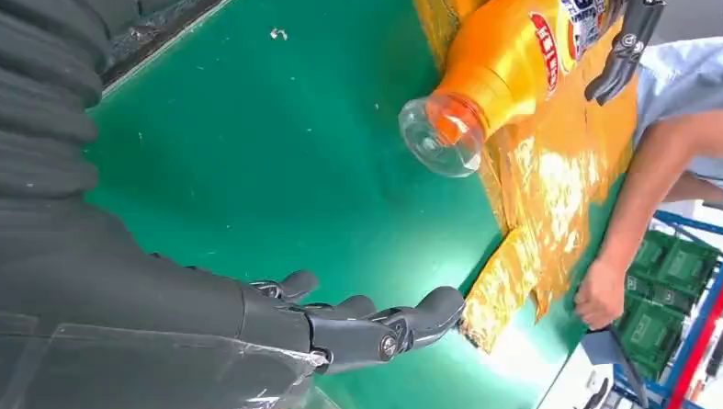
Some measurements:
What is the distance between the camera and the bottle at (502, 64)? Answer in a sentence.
From the viewpoint of this photo, the bottle at (502, 64) is 10.7 in away.
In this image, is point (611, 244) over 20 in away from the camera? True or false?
true
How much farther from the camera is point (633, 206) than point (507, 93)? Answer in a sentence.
Compared with point (507, 93), point (633, 206) is farther from the lens by 16.0 in.
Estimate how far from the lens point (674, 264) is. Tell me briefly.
The image puts point (674, 264) at a depth of 107.5 in.
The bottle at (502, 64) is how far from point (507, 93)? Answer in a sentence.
The Euclidean distance from point (507, 93) to the bottle at (502, 64) measures 0.8 in.
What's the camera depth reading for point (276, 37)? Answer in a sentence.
Relative to the camera, point (276, 37) sits at a depth of 8.7 in.
